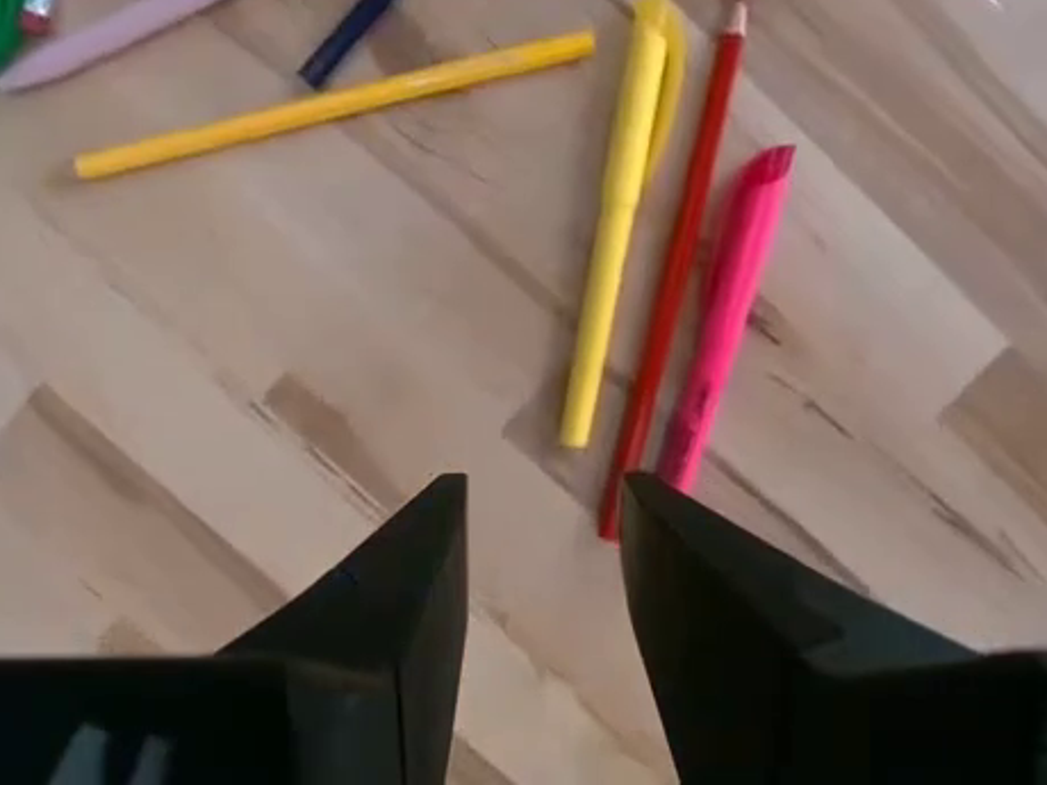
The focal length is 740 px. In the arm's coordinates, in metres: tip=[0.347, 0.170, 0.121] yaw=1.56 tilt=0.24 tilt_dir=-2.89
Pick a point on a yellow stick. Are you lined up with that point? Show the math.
Yellow stick: pixel (538, 55)
Spot straight below the gripper: (539, 383)
Error right in the picture: about -0.002 m
Error up in the picture: about 0.099 m
Picture right, in the arm's axes = (cos(yaw), sin(yaw)) = (cos(1.56), sin(1.56)) = (0.011, 1.000)
Picture up, in the arm's axes = (-sin(yaw), cos(yaw)) = (-1.000, 0.011)
Move = error right * picture right + error up * picture up = -0.002 * (0.011, 1.000) + 0.099 * (-1.000, 0.011) = (-0.099, -0.001) m
Goal = tip + move = (0.347, 0.170) + (-0.099, -0.001) = (0.248, 0.169) m
Length of the move = sqrt((-0.099)^2 + (-0.001)^2) = 0.099 m
Lined up (within 0.02 m)? 0.099 >= 0.02, so no
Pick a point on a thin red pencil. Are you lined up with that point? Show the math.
Thin red pencil: pixel (729, 44)
Spot straight below the gripper: (539, 383)
Error right in the picture: about 0.055 m
Error up in the picture: about 0.103 m
Picture right, in the arm's axes = (cos(yaw), sin(yaw)) = (cos(1.56), sin(1.56)) = (0.011, 1.000)
Picture up, in the arm's axes = (-sin(yaw), cos(yaw)) = (-1.000, 0.011)
Move = error right * picture right + error up * picture up = 0.055 * (0.011, 1.000) + 0.103 * (-1.000, 0.011) = (-0.102, 0.056) m
Goal = tip + move = (0.347, 0.170) + (-0.102, 0.056) = (0.245, 0.226) m
Length of the move = sqrt((-0.102)^2 + 0.056^2) = 0.116 m
Lined up (within 0.02 m)? 0.116 >= 0.02, so no
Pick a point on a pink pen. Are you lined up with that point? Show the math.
Pink pen: pixel (738, 258)
Spot straight below the gripper: (539, 383)
Error right in the picture: about 0.059 m
Error up in the picture: about 0.039 m
Picture right, in the arm's axes = (cos(yaw), sin(yaw)) = (cos(1.56), sin(1.56)) = (0.011, 1.000)
Picture up, in the arm's axes = (-sin(yaw), cos(yaw)) = (-1.000, 0.011)
Move = error right * picture right + error up * picture up = 0.059 * (0.011, 1.000) + 0.039 * (-1.000, 0.011) = (-0.038, 0.059) m
Goal = tip + move = (0.347, 0.170) + (-0.038, 0.059) = (0.309, 0.229) m
Length of the move = sqrt((-0.038)^2 + 0.059^2) = 0.070 m
Lined up (within 0.02 m)? 0.070 >= 0.02, so no
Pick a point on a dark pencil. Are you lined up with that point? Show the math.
Dark pencil: pixel (374, 1)
Spot straight below the gripper: (539, 383)
Error right in the picture: about -0.051 m
Error up in the picture: about 0.114 m
Picture right, in the arm's axes = (cos(yaw), sin(yaw)) = (cos(1.56), sin(1.56)) = (0.011, 1.000)
Picture up, in the arm's axes = (-sin(yaw), cos(yaw)) = (-1.000, 0.011)
Move = error right * picture right + error up * picture up = -0.051 * (0.011, 1.000) + 0.114 * (-1.000, 0.011) = (-0.115, -0.050) m
Goal = tip + move = (0.347, 0.170) + (-0.115, -0.050) = (0.232, 0.120) m
Length of the move = sqrt((-0.115)^2 + (-0.050)^2) = 0.125 m
Lined up (within 0.02 m)? 0.125 >= 0.02, so no
